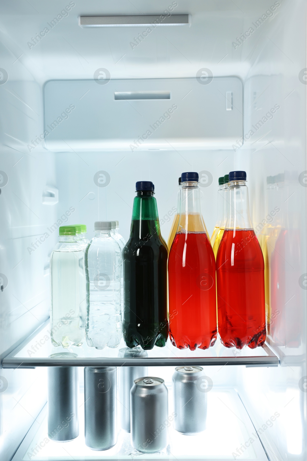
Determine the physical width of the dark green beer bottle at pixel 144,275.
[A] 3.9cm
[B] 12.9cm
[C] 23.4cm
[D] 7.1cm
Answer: D
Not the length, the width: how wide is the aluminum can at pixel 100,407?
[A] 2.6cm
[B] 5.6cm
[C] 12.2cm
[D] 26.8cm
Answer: B
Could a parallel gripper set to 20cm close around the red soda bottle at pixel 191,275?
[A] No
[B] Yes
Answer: B
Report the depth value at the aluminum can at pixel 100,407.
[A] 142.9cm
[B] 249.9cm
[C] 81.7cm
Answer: C
